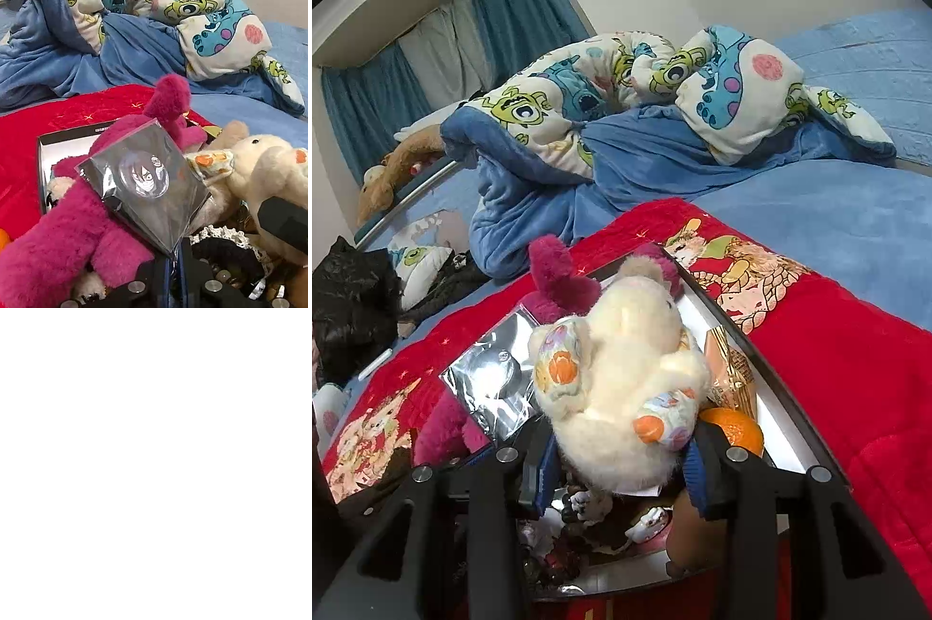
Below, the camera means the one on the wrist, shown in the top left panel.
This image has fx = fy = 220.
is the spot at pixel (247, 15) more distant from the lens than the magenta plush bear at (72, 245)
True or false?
true
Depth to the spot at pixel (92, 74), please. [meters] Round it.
about 0.62m
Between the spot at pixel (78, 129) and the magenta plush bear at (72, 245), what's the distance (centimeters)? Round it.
about 22cm
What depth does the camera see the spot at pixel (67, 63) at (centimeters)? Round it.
about 60cm
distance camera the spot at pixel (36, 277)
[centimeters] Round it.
about 8cm
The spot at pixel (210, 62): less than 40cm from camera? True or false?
false
